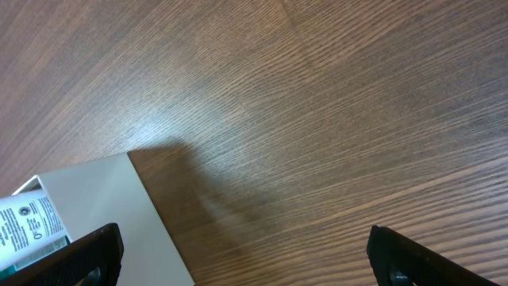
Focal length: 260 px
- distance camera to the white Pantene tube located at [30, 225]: 22.8 centimetres.
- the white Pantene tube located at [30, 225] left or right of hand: Left.
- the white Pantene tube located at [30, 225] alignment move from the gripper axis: 19.8 centimetres to the left, 9.1 centimetres down.
